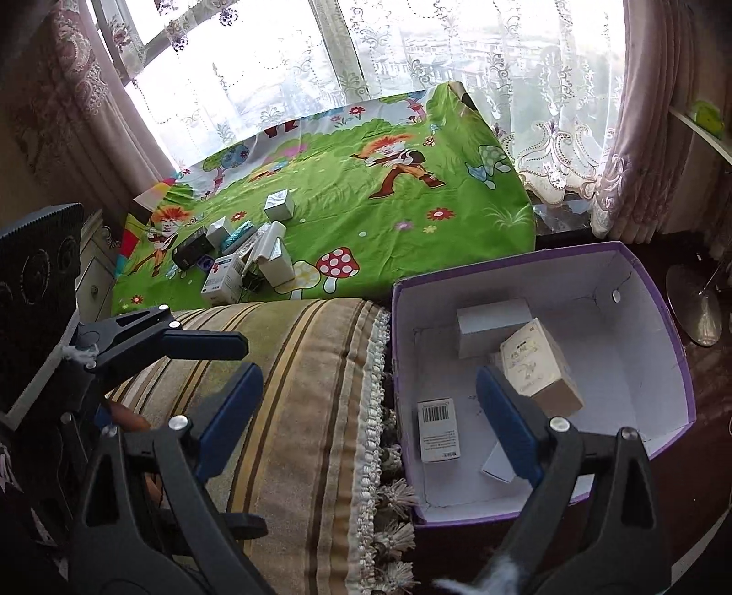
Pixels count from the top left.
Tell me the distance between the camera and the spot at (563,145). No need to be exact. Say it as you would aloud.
Twenty-eight inches.
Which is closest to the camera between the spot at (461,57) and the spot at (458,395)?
The spot at (458,395).
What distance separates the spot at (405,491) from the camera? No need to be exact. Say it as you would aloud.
Six inches.
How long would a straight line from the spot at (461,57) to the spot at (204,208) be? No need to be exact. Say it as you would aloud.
Thirty-two inches.
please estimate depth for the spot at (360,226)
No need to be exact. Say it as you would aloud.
Fifteen inches.
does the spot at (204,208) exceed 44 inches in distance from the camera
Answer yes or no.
No.
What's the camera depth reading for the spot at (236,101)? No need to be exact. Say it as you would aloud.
Twenty-six inches.
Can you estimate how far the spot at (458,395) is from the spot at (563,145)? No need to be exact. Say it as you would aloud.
Thirty-six inches.
